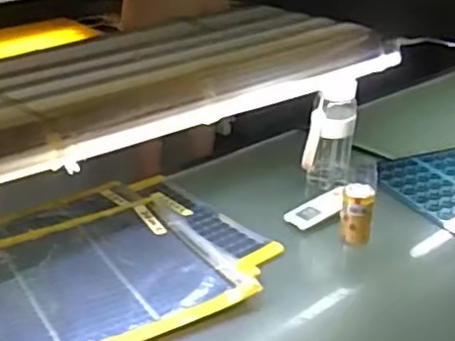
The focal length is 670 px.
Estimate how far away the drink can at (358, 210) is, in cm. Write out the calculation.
Opposite edges: (359, 182), (353, 246)
Actual size ≈ 10.9 cm
Size in pixels = √((359 − 353)² + (246 − 182)²) = 64 px
Depth = focal length × actual size ÷ size in pixels = 670 × 10.9 ÷ 64 = 114.1 cm
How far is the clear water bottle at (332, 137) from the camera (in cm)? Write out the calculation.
Opposite edges: (337, 84), (320, 194)
Actual size ≈ 21.2 cm
Size in pixels = √((337 − 320)² + (194 − 84)²) = 111 px
Depth = focal length × actual size ÷ size in pixels = 670 × 21.2 ÷ 111 = 128.0 cm
